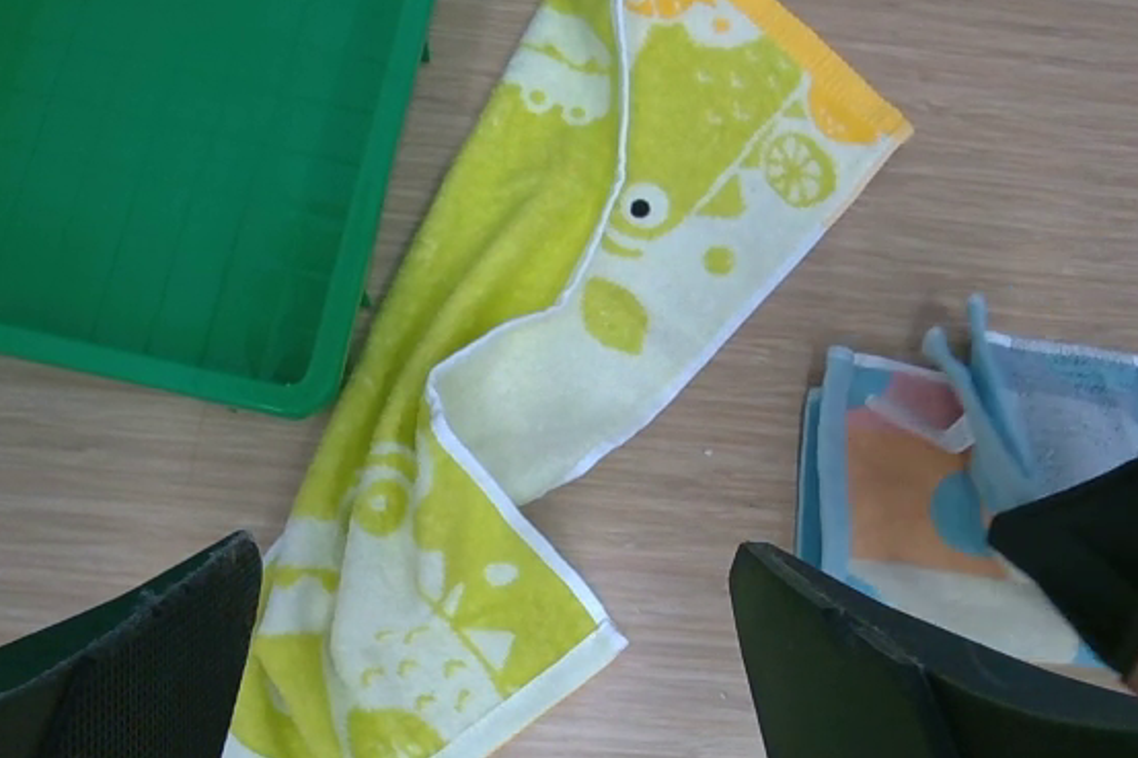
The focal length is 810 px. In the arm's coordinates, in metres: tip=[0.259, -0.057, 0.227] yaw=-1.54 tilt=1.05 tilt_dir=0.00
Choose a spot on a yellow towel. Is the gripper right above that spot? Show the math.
Yellow towel: pixel (668, 144)
Spot straight below the gripper: (482, 582)
Error right in the picture ≈ 0.088 m
Error up in the picture ≈ 0.209 m
Picture right, in the arm's axes = (cos(yaw), sin(yaw)) = (cos(-1.54), sin(-1.54)) = (0.031, -1.000)
Picture up, in the arm's axes = (-sin(yaw), cos(yaw)) = (1.000, 0.031)
Move = error right × picture right + error up × picture up = 0.088 × (0.031, -1.000) + 0.209 × (1.000, 0.031) = (0.212, -0.082) m
Goal = tip + move = (0.259, -0.057) + (0.212, -0.082) = (0.471, -0.139) m
Distance to move = √(0.212² + (-0.082)²) = 0.227 m
Lined up (within 0.02 m)? 0.227 ≥ 0.02, so no
